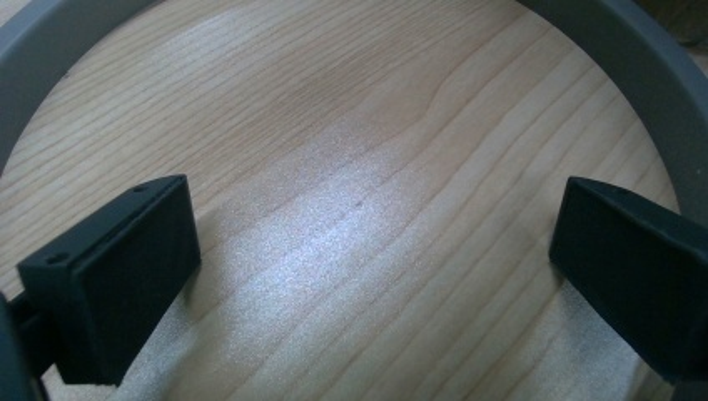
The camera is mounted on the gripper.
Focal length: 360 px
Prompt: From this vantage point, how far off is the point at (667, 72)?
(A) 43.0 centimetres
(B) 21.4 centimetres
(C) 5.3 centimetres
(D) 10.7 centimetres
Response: D

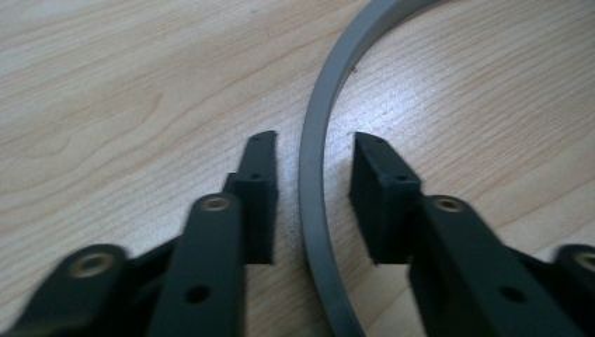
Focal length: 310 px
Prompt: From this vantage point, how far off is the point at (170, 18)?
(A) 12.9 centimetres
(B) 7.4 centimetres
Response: A

